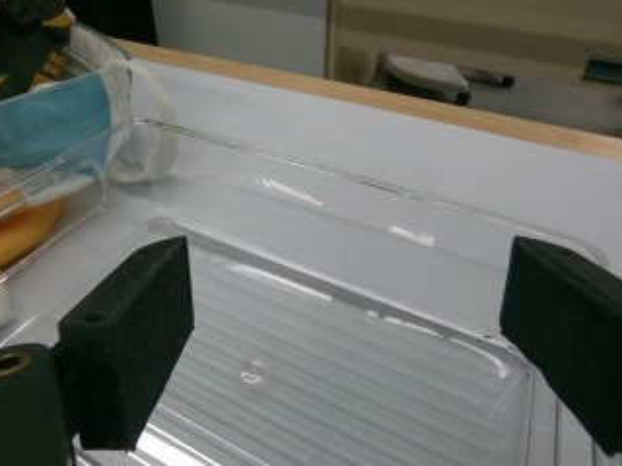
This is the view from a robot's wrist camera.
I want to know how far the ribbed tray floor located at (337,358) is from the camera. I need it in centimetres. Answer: roughly 22.2 centimetres
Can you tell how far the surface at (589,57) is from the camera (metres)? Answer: roughly 1.204 metres
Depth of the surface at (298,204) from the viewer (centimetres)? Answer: roughly 31.9 centimetres
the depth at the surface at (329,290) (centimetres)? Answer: roughly 25.7 centimetres
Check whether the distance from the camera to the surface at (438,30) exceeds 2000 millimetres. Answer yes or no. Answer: no
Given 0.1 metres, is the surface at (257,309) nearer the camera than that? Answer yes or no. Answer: no
